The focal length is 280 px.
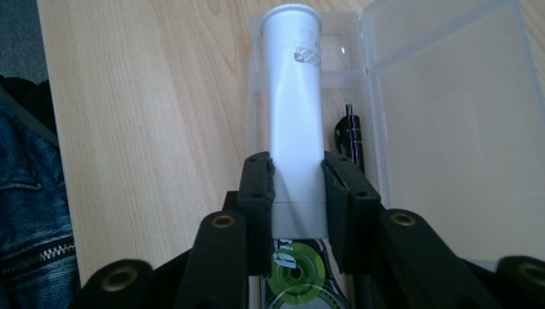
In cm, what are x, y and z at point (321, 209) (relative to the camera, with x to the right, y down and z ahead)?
(1.6, 1.7, 8.7)

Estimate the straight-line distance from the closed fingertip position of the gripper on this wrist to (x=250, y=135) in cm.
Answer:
7.4

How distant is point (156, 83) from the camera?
0.19 meters

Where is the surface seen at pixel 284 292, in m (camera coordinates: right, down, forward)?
(0.007, 0.073, 0.146)

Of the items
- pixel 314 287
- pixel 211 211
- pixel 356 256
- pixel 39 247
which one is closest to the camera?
pixel 356 256

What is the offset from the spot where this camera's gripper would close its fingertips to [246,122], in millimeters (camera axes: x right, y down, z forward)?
(-26, -27, 71)

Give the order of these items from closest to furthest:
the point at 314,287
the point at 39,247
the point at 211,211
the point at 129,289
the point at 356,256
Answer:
1. the point at 129,289
2. the point at 356,256
3. the point at 314,287
4. the point at 211,211
5. the point at 39,247

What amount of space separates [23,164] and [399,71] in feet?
0.95

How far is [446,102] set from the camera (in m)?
0.18

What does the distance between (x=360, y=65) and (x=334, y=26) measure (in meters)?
0.03

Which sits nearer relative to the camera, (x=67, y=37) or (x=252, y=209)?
(x=252, y=209)

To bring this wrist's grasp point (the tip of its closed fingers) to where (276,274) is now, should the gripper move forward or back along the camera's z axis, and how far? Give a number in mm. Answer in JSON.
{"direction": "forward", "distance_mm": 35}

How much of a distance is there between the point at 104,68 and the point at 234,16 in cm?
9.9

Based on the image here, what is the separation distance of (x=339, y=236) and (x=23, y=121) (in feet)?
0.95

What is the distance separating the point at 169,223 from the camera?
0.557 ft

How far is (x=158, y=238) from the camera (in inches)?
6.61

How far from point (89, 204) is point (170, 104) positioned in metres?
0.08

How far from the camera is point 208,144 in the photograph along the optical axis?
0.18 metres

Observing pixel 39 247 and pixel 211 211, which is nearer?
pixel 211 211

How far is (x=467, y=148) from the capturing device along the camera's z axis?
0.577 feet

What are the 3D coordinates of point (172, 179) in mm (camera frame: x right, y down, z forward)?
(-62, 16, 176)

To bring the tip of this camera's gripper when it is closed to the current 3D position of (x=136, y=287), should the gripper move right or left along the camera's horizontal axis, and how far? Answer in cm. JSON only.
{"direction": "left", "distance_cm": 3.4}

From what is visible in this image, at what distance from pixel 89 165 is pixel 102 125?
0.03m

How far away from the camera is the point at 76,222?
171 millimetres

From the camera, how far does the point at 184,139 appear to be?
0.18 meters

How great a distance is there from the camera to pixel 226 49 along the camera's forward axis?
7.71 inches

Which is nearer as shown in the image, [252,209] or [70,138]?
[252,209]
